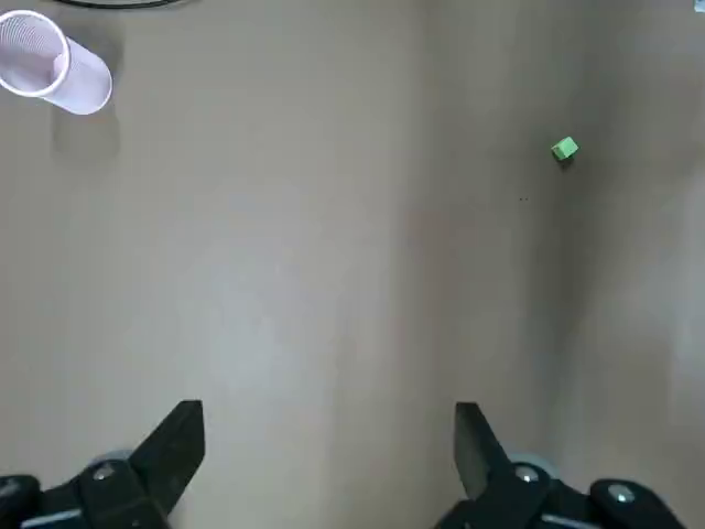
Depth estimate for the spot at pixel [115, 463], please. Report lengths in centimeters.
10 centimetres

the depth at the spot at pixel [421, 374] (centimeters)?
61 centimetres

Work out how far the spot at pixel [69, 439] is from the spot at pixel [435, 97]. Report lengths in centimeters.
71 centimetres

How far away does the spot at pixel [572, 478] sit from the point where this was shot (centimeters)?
63 centimetres

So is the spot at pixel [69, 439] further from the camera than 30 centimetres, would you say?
Yes

